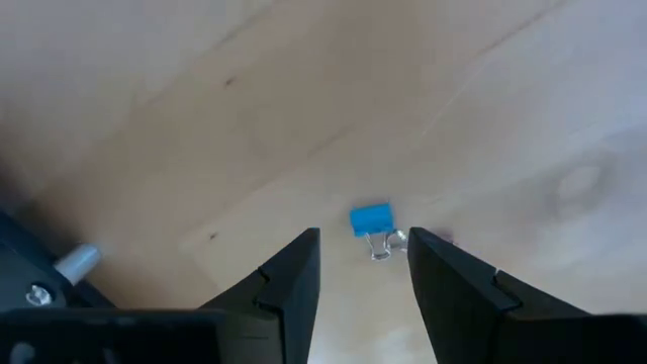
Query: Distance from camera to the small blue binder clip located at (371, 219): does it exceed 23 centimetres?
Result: no
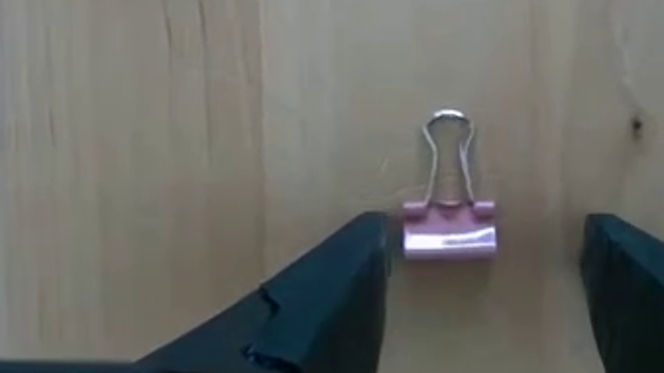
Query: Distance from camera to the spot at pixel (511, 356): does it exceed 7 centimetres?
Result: yes
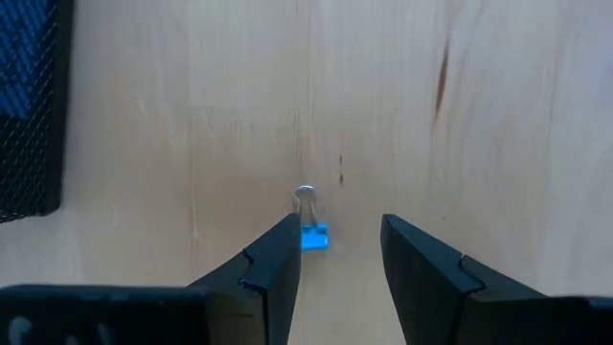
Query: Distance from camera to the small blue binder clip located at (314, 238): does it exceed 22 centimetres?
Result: no
